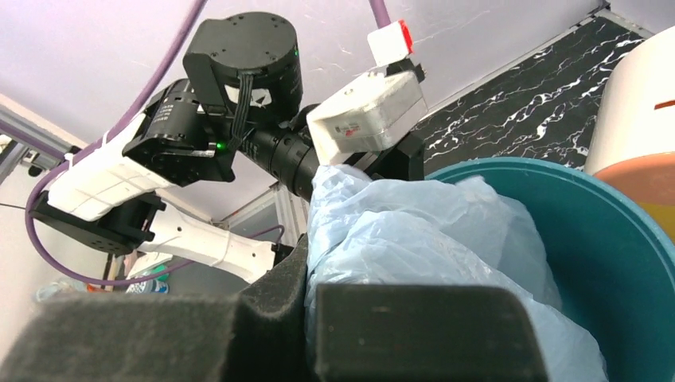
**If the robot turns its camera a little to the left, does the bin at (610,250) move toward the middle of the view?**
No

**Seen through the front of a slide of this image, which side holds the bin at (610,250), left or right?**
Right

